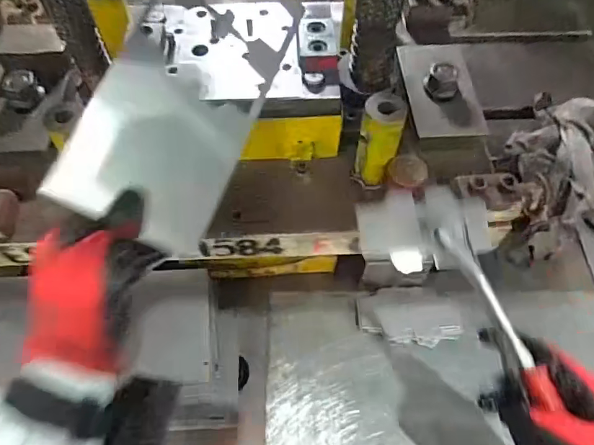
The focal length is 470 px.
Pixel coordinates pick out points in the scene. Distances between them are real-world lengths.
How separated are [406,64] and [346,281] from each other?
27.6 cm

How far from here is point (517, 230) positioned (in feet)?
2.012

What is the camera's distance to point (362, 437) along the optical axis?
19.78 inches

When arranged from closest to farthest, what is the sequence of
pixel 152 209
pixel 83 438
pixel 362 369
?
pixel 83 438
pixel 152 209
pixel 362 369

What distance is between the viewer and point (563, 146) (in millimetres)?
653

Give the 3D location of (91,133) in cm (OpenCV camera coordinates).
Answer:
(-14.1, -6.1, 32.4)

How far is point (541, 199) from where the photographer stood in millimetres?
471

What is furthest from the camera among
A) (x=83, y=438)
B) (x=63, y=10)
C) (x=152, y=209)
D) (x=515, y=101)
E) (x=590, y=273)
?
(x=515, y=101)

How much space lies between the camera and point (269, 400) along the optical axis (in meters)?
0.519

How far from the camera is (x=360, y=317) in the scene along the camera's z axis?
0.560 metres

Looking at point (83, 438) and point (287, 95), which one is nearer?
point (83, 438)

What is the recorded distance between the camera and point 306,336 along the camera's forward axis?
555mm

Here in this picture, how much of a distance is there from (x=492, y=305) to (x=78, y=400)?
290mm

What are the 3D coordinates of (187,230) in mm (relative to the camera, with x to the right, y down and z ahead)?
(-89, 6, 381)

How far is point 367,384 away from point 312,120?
298 mm

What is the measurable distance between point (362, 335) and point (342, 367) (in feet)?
0.143

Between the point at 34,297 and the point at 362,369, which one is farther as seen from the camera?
the point at 362,369

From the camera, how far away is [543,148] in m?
0.675

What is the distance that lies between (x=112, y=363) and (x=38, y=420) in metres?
0.061

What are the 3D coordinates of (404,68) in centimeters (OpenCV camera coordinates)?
(13.1, -18.8, 57.2)

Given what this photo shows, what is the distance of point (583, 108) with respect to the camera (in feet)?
2.112

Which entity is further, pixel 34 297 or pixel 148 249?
pixel 148 249

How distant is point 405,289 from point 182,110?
0.343 meters
